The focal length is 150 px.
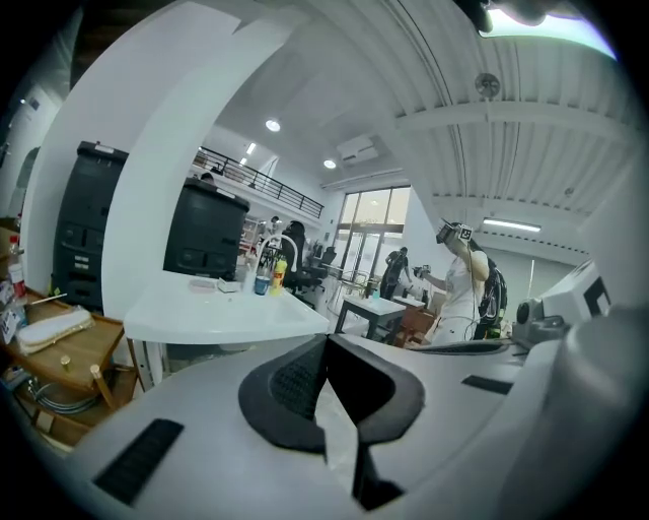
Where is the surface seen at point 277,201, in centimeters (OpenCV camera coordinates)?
(-202.8, -243.4, 614.3)

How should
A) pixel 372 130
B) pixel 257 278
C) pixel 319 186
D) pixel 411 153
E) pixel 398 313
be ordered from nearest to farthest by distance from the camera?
pixel 257 278, pixel 398 313, pixel 411 153, pixel 372 130, pixel 319 186

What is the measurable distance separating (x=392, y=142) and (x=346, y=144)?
414.9 cm

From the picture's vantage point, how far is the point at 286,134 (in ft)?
15.65

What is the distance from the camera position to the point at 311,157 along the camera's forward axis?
598.5cm

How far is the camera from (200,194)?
0.76 meters

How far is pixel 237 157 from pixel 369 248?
6.36 metres

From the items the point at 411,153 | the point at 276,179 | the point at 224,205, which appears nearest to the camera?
the point at 224,205

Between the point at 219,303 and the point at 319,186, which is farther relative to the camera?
the point at 319,186

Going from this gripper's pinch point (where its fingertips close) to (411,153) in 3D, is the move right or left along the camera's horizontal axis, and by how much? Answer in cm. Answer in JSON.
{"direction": "right", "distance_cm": 118.3}

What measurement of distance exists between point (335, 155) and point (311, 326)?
22.004 ft

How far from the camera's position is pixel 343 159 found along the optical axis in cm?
562.6

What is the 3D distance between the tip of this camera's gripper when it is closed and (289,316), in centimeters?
55.9

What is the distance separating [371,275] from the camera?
18.753 ft

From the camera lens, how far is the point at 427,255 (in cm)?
423.2

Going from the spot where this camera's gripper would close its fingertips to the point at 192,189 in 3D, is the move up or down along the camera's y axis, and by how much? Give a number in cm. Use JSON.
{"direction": "up", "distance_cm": 47.4}

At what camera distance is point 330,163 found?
6.03 meters

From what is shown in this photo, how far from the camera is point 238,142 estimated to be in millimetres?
4515

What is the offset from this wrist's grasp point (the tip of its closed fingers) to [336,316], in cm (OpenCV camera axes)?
(16.9, 86.4, 222.8)

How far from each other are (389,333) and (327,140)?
20.390 ft

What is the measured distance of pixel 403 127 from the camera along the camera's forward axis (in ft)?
4.35

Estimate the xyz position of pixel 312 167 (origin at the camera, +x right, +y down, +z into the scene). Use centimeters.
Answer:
(-56.3, -425.7, 647.8)

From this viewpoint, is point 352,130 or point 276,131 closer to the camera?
point 352,130

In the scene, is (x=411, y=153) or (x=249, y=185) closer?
(x=411, y=153)

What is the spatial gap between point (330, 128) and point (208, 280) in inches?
225.05

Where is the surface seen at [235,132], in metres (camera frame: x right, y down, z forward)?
(-3.290, -4.660, 4.215)

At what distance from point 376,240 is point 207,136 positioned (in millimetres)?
7572
